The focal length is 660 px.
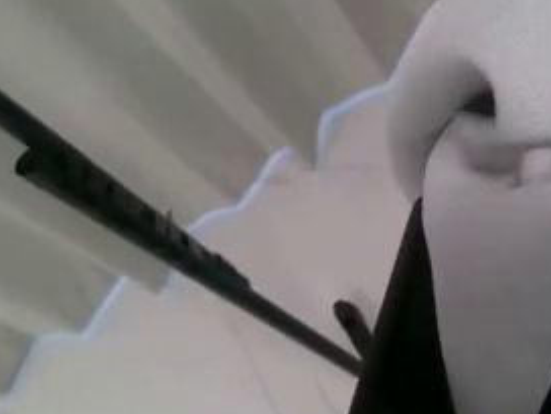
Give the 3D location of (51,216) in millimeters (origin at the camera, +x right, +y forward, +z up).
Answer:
(-378, 1240, -17)

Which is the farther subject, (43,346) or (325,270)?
(43,346)

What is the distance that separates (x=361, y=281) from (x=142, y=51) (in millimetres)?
539

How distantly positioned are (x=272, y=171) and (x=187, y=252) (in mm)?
796

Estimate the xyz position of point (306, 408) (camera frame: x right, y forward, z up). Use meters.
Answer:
(0.056, 1.123, -0.343)

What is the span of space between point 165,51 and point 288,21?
23.3 centimetres

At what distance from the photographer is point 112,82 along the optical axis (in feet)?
3.813

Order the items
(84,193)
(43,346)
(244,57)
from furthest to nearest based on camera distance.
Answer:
(43,346)
(244,57)
(84,193)

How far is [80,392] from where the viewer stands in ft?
4.563

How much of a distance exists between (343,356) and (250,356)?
40.6cm

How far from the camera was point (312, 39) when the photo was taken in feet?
4.210

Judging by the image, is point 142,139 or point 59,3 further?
point 142,139

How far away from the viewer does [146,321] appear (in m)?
1.393

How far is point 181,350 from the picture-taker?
1.319 metres

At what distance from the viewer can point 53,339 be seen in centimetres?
148.1

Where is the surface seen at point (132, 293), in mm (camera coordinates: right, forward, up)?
(-284, 1439, -179)

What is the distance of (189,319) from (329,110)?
51.1 centimetres

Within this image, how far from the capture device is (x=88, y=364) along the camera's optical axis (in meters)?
1.412

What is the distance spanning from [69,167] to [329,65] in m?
0.879

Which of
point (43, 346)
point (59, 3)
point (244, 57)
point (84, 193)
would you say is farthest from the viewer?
point (43, 346)

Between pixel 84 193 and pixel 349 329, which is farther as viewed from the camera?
pixel 349 329

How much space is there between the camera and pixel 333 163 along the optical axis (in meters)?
1.360

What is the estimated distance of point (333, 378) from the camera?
1.125 metres
